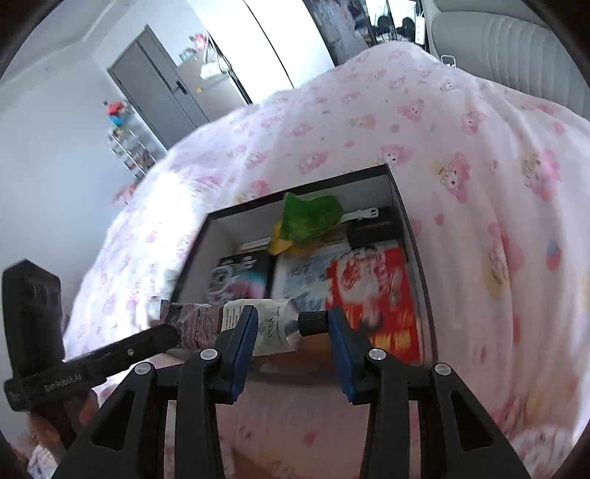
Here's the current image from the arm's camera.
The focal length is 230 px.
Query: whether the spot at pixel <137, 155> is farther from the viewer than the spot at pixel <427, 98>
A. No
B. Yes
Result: B.
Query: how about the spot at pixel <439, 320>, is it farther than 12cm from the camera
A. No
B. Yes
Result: B.
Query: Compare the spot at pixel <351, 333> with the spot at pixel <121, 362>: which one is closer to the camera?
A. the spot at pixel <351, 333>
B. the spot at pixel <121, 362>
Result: A.
